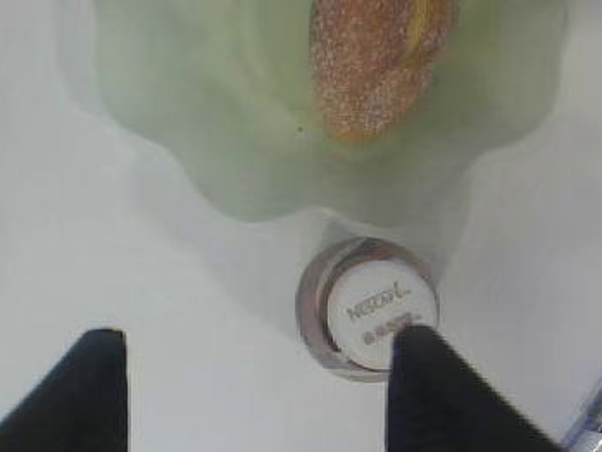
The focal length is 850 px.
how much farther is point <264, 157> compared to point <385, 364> ~15.3 cm
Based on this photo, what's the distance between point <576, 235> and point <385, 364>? ~19.9 cm
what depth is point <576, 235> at ~41.7 cm
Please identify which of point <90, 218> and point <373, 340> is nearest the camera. point <373, 340>
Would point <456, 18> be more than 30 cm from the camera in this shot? yes
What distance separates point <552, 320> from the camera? ~41.5 cm
